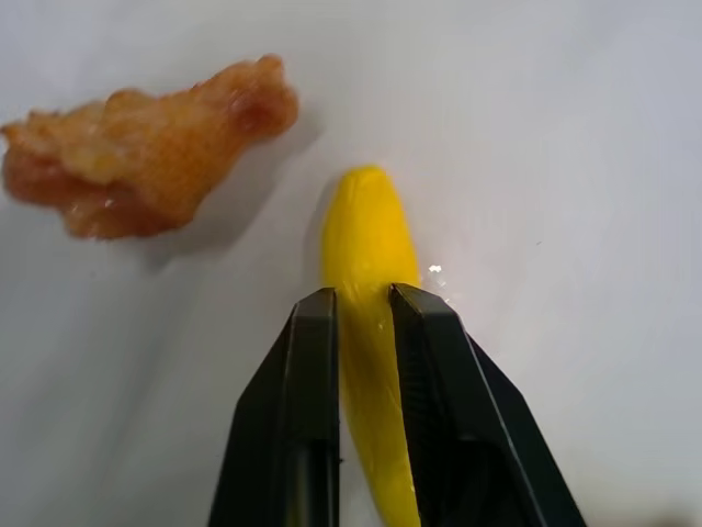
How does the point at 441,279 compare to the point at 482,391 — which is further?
the point at 441,279

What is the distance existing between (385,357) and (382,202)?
38mm

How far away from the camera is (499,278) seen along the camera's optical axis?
0.441 ft

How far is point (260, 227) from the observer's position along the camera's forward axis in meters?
0.13

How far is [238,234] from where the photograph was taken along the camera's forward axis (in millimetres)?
131

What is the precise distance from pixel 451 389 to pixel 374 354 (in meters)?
0.04

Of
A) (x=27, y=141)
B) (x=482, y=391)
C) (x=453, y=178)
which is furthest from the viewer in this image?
(x=453, y=178)

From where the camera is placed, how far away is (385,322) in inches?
3.88

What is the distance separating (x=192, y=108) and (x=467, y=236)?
3.44 inches

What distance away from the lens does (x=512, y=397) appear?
0.215 ft

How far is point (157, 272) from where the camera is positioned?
0.429ft

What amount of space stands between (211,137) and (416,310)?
0.07 m

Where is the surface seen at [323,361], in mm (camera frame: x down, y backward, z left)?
(15, -68, 3)

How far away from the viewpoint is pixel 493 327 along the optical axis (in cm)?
13.2

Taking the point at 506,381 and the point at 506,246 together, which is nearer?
the point at 506,381

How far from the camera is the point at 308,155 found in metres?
0.13

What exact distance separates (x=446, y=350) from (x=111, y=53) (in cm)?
14.8

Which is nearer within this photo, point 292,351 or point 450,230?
point 292,351

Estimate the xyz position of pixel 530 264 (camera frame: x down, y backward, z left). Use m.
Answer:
(0.000, -0.136, -0.058)

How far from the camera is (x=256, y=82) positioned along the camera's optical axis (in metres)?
0.12

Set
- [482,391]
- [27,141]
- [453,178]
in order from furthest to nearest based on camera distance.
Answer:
[453,178] → [27,141] → [482,391]

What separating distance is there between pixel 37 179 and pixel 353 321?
0.08m

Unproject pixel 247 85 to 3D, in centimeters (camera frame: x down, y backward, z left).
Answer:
(-4.7, -11.4, 2.6)
